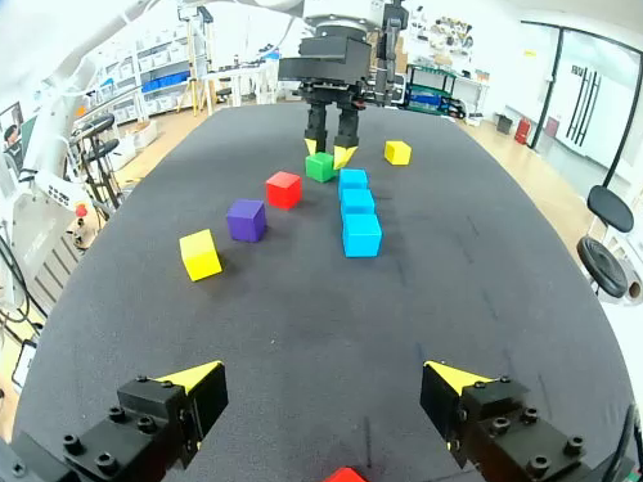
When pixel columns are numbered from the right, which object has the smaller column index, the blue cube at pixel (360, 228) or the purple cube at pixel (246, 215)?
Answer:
The blue cube
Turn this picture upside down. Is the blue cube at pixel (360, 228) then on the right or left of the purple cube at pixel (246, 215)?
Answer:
Left
